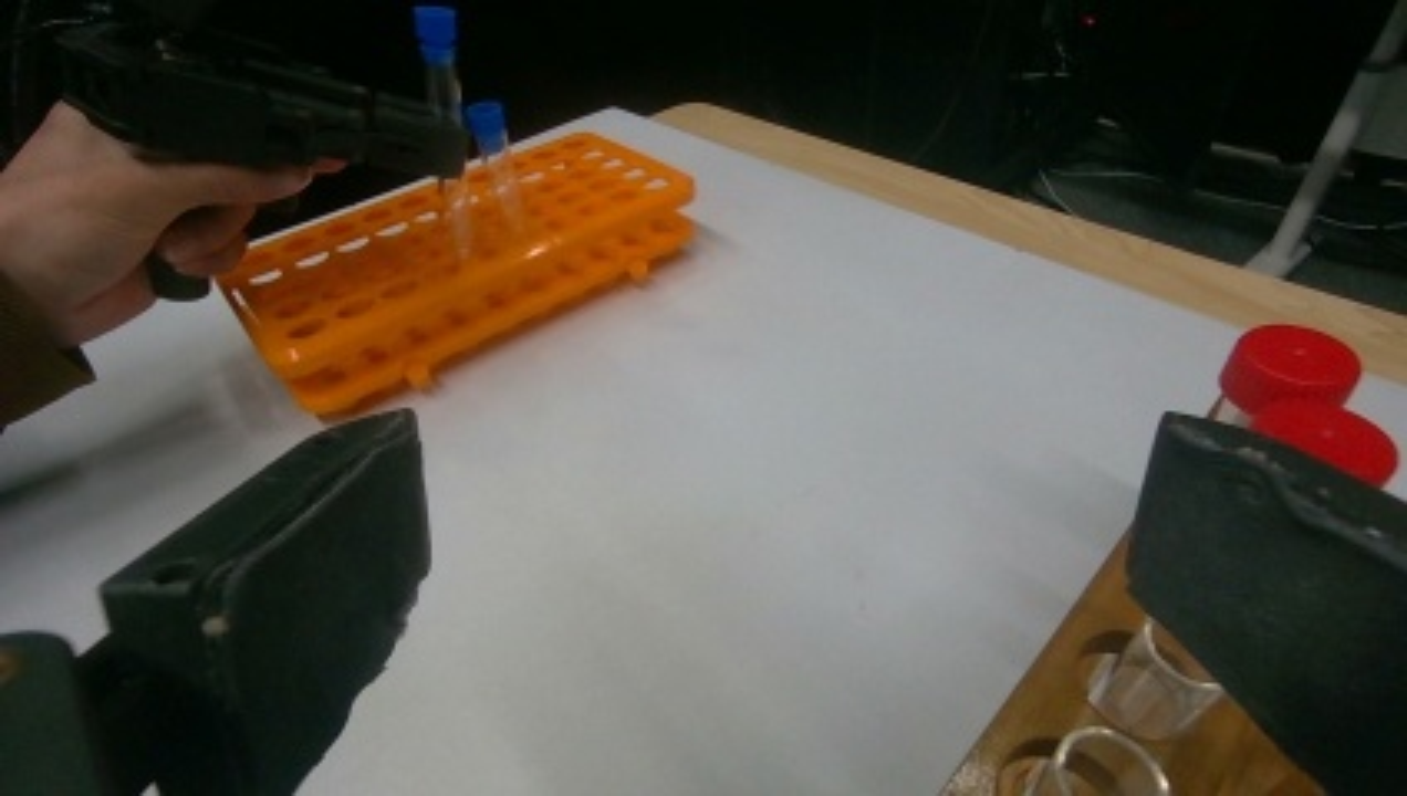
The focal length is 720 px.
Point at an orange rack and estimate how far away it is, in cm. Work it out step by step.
Location: (360, 300)
Edge pixels: (257, 347), (693, 186)
Span in the image = sqrt((693 - 257)^2 + (347 - 186)^2) = 465 px
Physical span ≈ 23.6 cm
Distance = focal length * physical span / span in the image = 720 * 23.6 / 465 = 36.5 cm
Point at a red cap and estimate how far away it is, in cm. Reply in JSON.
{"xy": [1285, 363], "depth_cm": 14.1}
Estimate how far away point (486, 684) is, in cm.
24.2
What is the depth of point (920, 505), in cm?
28.6
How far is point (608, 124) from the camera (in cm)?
62.8
